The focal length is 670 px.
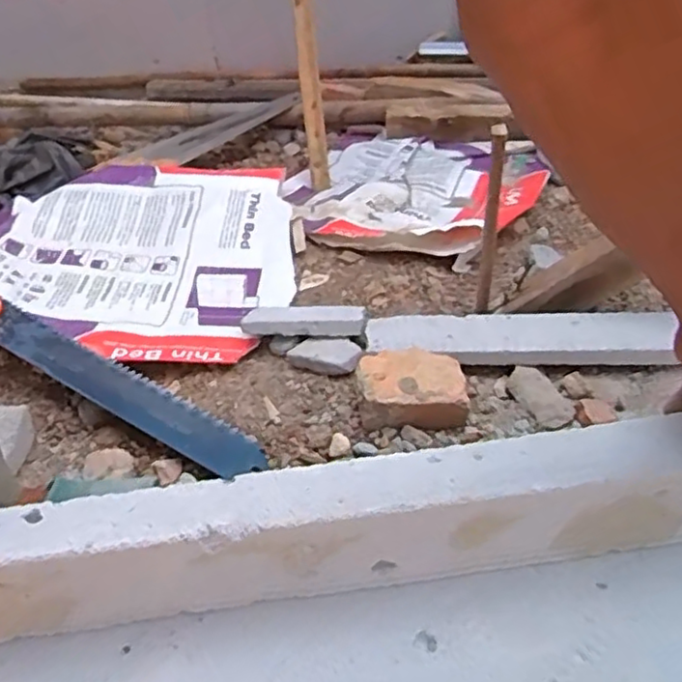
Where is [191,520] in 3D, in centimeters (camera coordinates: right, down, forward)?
(-9.2, 11.1, 41.3)

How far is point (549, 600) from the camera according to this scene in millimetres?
451

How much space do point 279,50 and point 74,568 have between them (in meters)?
1.28

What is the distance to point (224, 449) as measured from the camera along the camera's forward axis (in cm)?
68.4

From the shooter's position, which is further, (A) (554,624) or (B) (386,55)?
(B) (386,55)

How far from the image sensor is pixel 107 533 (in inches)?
15.94

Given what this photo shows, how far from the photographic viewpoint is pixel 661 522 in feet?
1.51

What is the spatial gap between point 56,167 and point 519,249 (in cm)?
76.9

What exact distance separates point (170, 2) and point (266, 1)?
241 mm

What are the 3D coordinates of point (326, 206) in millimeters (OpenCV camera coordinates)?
(-22, -212, 1058)

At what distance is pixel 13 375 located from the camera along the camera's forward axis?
32.00 inches

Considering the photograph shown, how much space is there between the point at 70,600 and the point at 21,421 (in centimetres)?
34.4

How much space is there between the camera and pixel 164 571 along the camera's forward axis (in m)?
0.41

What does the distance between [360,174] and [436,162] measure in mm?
135

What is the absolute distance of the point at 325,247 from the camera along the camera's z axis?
38.99 inches

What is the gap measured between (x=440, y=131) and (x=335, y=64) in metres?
0.41

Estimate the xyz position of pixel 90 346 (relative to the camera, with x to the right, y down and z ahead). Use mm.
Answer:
(-298, 6, 792)

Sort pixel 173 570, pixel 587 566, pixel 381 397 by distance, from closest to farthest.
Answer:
pixel 173 570 → pixel 587 566 → pixel 381 397

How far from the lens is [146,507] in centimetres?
42.4

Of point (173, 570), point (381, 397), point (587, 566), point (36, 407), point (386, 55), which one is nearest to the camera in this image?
point (173, 570)

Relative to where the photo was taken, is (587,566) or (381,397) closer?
(587,566)

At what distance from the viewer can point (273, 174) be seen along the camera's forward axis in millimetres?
1055

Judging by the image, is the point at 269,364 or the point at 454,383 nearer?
the point at 454,383
